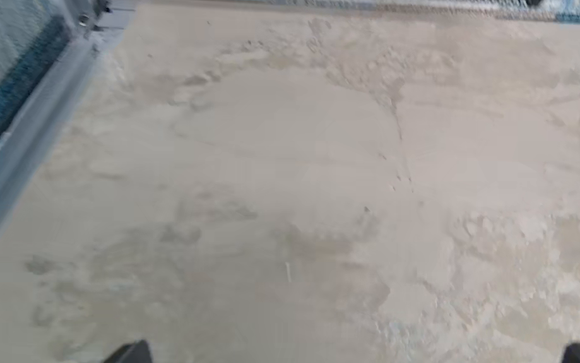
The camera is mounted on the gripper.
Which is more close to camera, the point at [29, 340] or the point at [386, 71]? point at [29, 340]
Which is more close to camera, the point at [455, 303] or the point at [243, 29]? point at [455, 303]
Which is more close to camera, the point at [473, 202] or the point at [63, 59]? point at [473, 202]
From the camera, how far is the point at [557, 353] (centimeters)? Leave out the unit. 22.7
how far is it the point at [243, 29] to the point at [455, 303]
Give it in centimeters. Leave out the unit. 29.1
